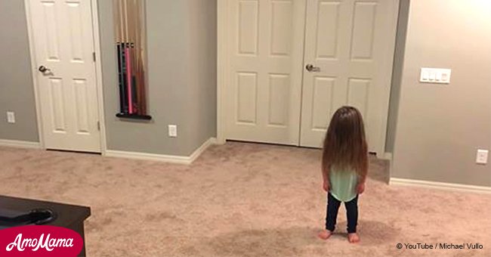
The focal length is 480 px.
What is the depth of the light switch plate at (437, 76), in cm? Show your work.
Edges: (419, 74), (450, 76)
True size ≈ 24.2 cm
Size in the image = √((450 - 419)² + (76 - 74)²) = 31 px
Distance = focal length × true size / size in the image = 480 × 24.2 / 31 = 374.7 cm
